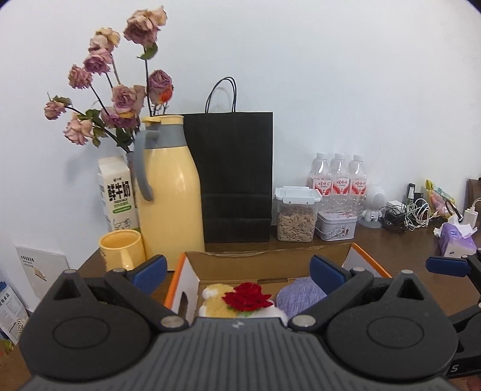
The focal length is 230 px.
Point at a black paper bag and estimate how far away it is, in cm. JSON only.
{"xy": [229, 146], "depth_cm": 53.4}
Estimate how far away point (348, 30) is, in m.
0.53
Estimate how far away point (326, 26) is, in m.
0.53
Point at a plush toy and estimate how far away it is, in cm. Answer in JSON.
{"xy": [244, 300], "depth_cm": 25.9}
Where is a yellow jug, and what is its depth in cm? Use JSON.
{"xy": [167, 183], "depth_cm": 40.4}
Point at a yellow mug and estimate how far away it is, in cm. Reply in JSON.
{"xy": [124, 251], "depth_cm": 37.6}
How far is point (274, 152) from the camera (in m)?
0.65
